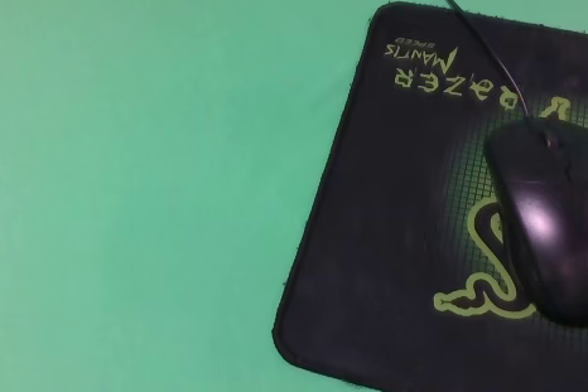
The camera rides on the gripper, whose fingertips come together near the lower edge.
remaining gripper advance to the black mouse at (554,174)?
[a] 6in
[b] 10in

b

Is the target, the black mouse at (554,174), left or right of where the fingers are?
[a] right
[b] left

a

